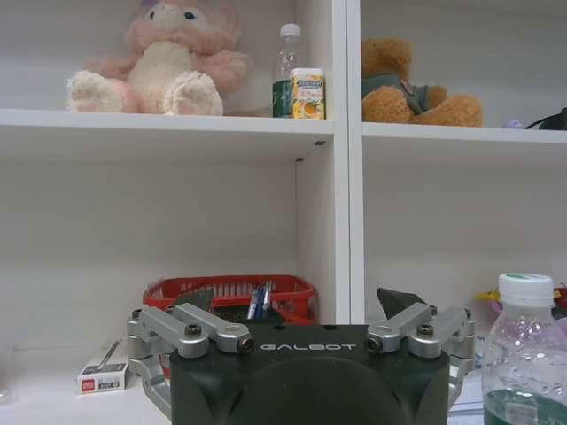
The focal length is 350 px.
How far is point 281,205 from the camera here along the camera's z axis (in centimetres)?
66.7

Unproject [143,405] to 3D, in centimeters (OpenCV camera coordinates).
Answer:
(-15.9, 22.5, 40.5)

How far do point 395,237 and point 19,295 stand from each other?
2.289 ft

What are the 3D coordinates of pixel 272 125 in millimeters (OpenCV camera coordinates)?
(-8, -110, 425)

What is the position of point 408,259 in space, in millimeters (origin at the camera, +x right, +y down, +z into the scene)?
(266, 92, 708)

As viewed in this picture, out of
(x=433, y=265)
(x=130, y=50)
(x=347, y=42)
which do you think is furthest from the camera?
(x=433, y=265)

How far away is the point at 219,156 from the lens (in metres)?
0.576

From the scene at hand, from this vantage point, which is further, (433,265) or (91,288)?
(433,265)

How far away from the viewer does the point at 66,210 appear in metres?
0.605

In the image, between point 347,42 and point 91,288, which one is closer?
point 347,42

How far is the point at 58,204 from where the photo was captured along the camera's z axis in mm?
603

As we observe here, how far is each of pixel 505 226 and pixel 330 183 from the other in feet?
1.688

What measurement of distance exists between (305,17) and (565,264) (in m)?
0.765

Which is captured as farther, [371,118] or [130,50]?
[130,50]

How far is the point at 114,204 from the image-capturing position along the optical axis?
619 mm

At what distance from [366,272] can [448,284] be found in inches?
7.25

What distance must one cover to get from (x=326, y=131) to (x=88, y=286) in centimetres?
49.1

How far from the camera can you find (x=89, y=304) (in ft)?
1.999

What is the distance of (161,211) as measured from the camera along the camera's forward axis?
0.631 m

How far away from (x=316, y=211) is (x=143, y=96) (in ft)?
0.985

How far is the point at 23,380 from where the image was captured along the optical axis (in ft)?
1.561

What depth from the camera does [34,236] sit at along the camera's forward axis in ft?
1.957

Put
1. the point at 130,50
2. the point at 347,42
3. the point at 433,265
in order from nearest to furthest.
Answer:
the point at 347,42 → the point at 130,50 → the point at 433,265
